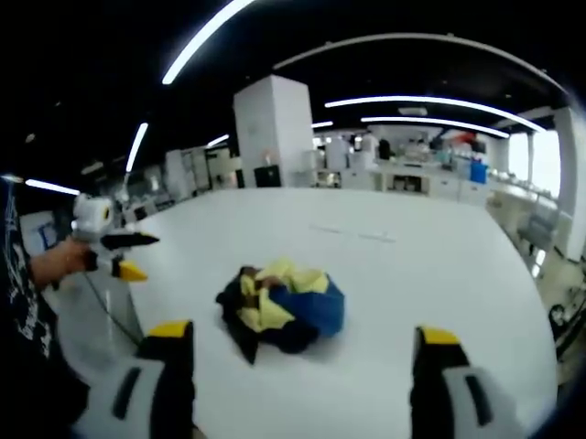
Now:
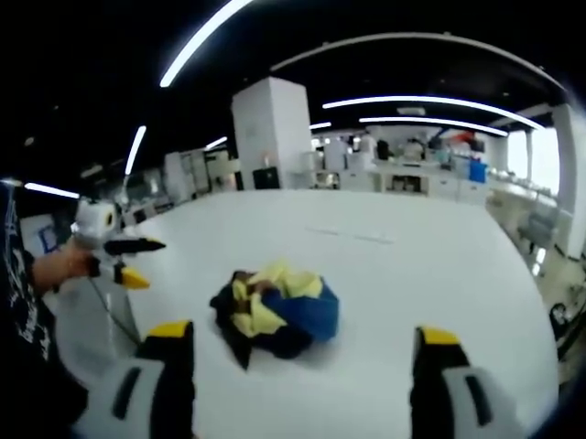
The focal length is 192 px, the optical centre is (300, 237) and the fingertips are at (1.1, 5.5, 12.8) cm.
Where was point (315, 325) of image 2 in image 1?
[321, 319]
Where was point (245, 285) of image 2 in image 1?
[253, 281]
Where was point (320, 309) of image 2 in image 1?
[326, 304]
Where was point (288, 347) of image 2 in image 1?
[295, 341]
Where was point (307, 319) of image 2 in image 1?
[314, 314]
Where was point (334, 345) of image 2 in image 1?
[339, 340]
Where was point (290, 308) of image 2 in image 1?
[297, 303]
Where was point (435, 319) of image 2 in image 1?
[436, 319]
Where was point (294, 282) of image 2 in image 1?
[300, 278]
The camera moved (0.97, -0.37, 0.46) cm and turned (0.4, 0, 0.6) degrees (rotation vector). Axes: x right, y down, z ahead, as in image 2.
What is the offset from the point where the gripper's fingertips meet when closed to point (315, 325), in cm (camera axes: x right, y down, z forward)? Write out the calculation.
Match in image 1: (321, 319)
Lens distortion: small
Corrected for the turn = (321, 319) rotated by (-0.4, 0, -0.6) degrees = (322, 320)
Parallax in x = 322 - 315 = 7 px, too small to triangulate
Estimated depth ≈ 21.9 cm
Right of the camera ≈ 1.9 cm
Down from the camera ≈ 10.8 cm
Offset = (right, down, depth) - fingertips = (1.9, 10.8, 21.9) - (1.1, 5.5, 12.8) = (0.8, 5.3, 9.1) cm
Would the fingertips close on that exact spot? no
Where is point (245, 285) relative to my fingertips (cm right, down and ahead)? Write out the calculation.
Match in image 1: (253, 281)
Lens distortion: small
Corrected for the turn = (253, 281) rotated by (-0.4, 0, -0.6) degrees = (253, 283)
Parallax in x = 253 - 245 = 8 px, too small to triangulate
Estimated depth ≈ 24.7 cm
Right of the camera ≈ -7.3 cm
Down from the camera ≈ 6.5 cm
Offset = (right, down, depth) - fingertips = (-7.3, 6.5, 24.7) - (1.1, 5.5, 12.8) = (-8.4, 1.0, 11.9) cm
Would the fingertips close on that exact spot? no
